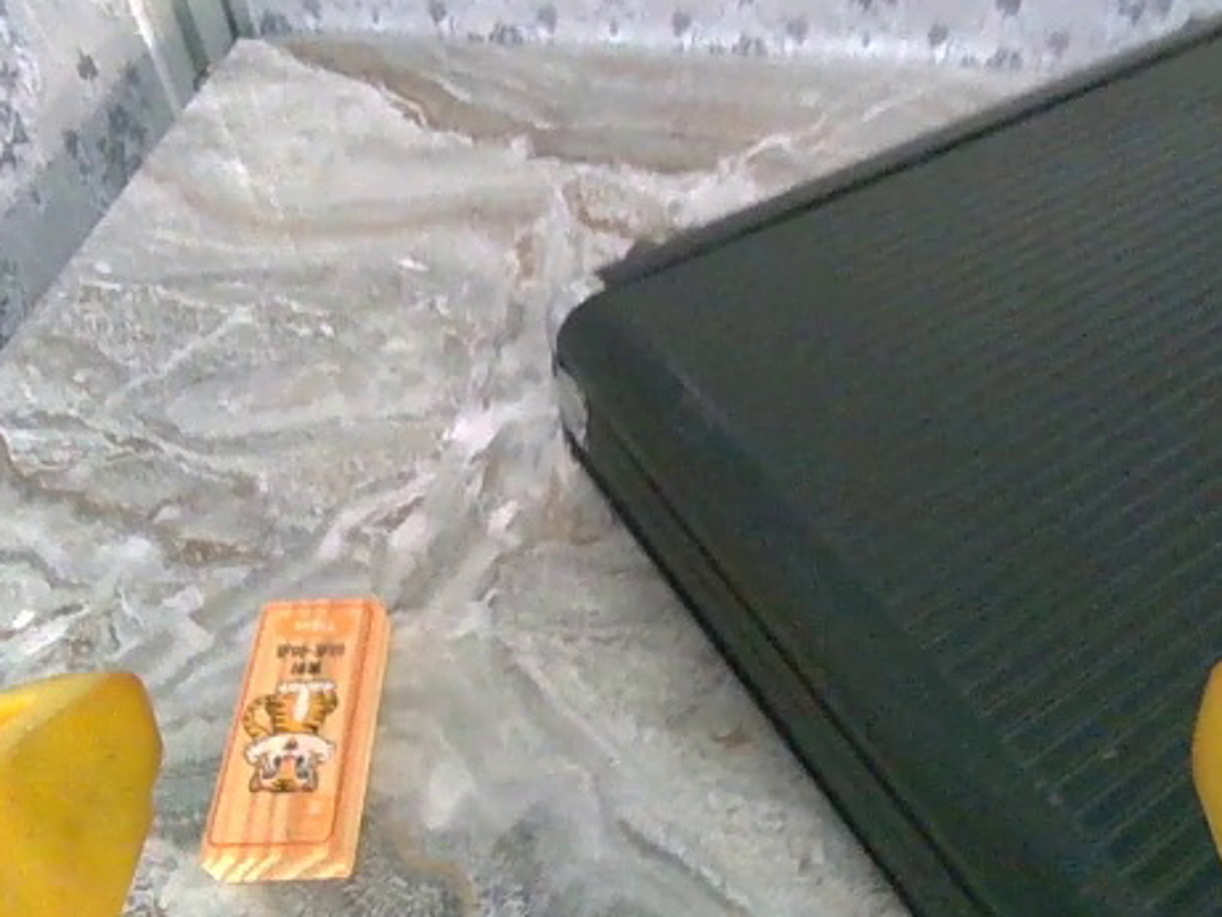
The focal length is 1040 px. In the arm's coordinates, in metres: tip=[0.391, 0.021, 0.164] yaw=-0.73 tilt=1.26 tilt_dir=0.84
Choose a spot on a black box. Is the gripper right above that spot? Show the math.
Black box: pixel (1066, 465)
Spot straight below the gripper: below the image
Offset right in the image ≈ 0.080 m
Offset up in the image ≈ 0.093 m
Image right, in the arm's axes = (cos(yaw), sin(yaw)) = (cos(-0.73), sin(-0.73)) = (0.745, -0.667)
Image up, in the arm's axes = (-sin(yaw), cos(yaw)) = (0.667, 0.745)
Move = offset right * image right + offset up * image up = 0.080 * (0.745, -0.667) + 0.093 * (0.667, 0.745) = (0.122, 0.016) m
New position = tip + move = (0.391, 0.021) + (0.122, 0.016) = (0.513, 0.037) m
Distance to move = sqrt(0.122^2 + 0.016^2) = 0.123 m
Lined up (within 0.02 m)? 0.123 >= 0.02, so no
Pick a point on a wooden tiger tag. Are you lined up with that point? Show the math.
Wooden tiger tag: pixel (292, 738)
Spot straight below the gripper: below the image
Offset right in the image ≈ -0.084 m
Offset up in the image ≈ 0.063 m
Image right, in the arm's axes = (cos(yaw), sin(yaw)) = (cos(-0.73), sin(-0.73)) = (0.745, -0.667)
Image up, in the arm's axes = (-sin(yaw), cos(yaw)) = (0.667, 0.745)
Move = offset right * image right + offset up * image up = -0.084 * (0.745, -0.667) + 0.063 * (0.667, 0.745) = (-0.021, 0.103) m
New position = tip + move = (0.391, 0.021) + (-0.021, 0.103) = (0.370, 0.124) m
Distance to move = sqrt((-0.021)^2 + 0.103^2) = 0.105 m
Lined up (within 0.02 m)? 0.105 >= 0.02, so no
